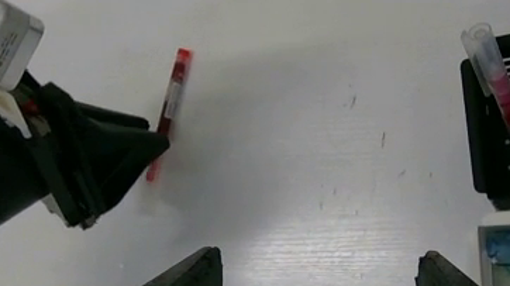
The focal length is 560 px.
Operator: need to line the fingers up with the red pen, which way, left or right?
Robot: left
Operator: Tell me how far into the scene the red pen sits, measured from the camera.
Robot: 45.4 cm
